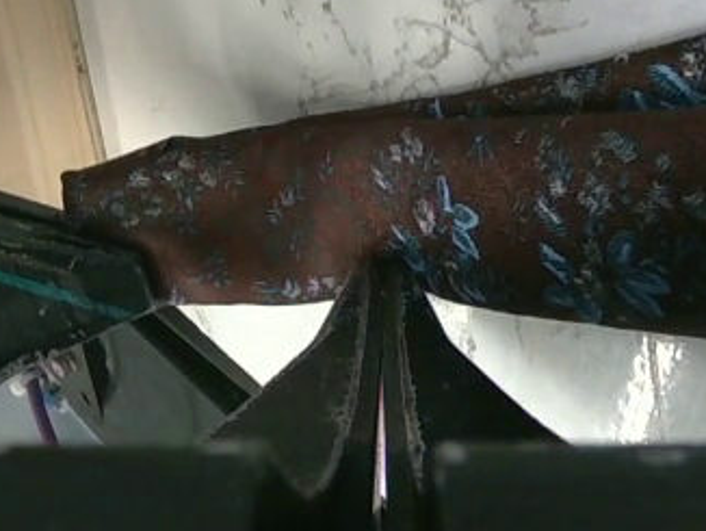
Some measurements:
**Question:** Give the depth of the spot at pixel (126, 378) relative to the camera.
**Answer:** around 0.326 metres

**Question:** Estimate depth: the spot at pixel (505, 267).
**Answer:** around 0.117 metres

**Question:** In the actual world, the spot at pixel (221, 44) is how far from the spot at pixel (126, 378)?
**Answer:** around 0.189 metres

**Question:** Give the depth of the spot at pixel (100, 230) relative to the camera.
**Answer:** around 0.167 metres

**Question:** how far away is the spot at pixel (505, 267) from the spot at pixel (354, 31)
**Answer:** around 0.047 metres

